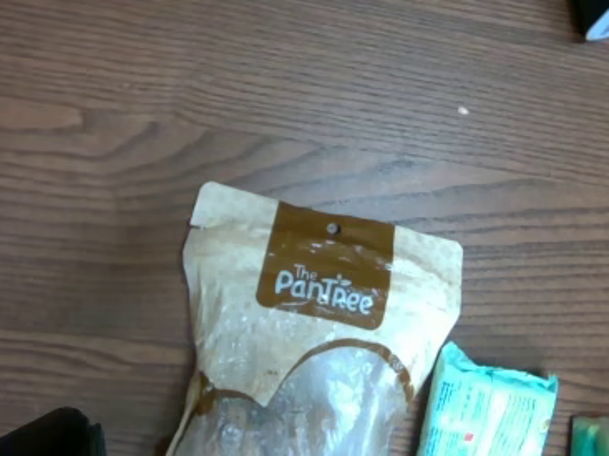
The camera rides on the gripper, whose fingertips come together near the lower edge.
If the gripper were to line up with the PanTree snack pouch at pixel [327, 291], would it shift left or right?
left
Robot self-check: advance 30 centimetres in gripper direction; still short of the teal packet at pixel [490, 410]? True or false?
False.
What's the lateral misalignment of the teal packet at pixel [490, 410] relative to the jaws (centimeters)? Roughly is fine. Count right as positive.
+8
